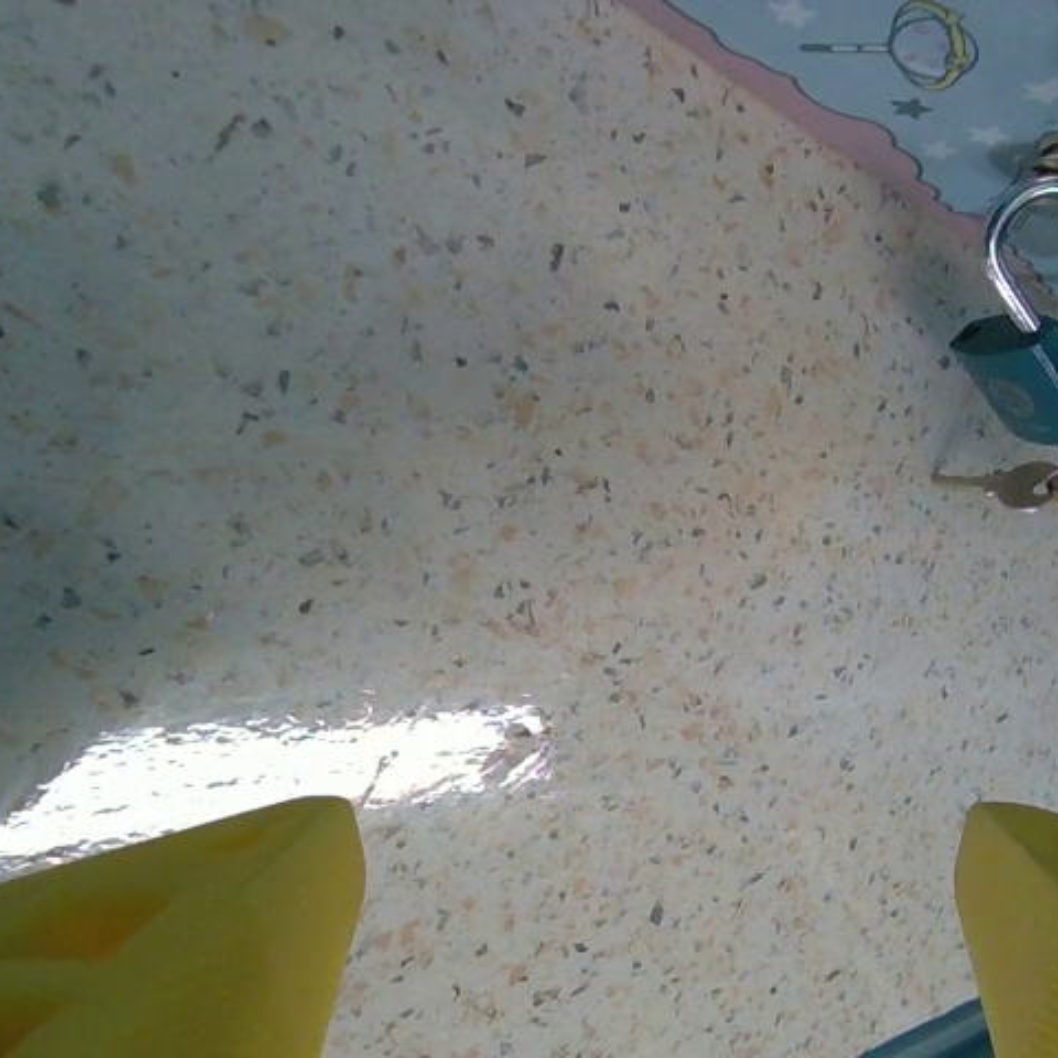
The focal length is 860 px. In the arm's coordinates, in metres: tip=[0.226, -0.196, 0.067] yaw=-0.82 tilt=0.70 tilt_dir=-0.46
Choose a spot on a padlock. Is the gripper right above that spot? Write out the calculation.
Padlock: at (1021, 358)
Going straight down, the gripper lands at: (437, 675)
Gap right in the image ≈ 0.096 m
Gap up in the image ≈ 0.049 m
Image right, in the arm's axes = (cos(yaw), sin(yaw)) = (cos(-0.82), sin(-0.82)) = (0.682, -0.731)
Image up, in the arm's axes = (-sin(yaw), cos(yaw)) = (0.731, 0.682)
Move = gap right · image right + gap up · image up = 0.096 · (0.682, -0.731) + 0.049 · (0.731, 0.682) = (0.101, -0.037) m
Goal = tip + move = (0.226, -0.196) + (0.101, -0.037) = (0.327, -0.233) m
Length of the move = √(0.101² + (-0.037)²) = 0.108 m
Lined up (within 0.02 m)? 0.108 ≥ 0.02, so no
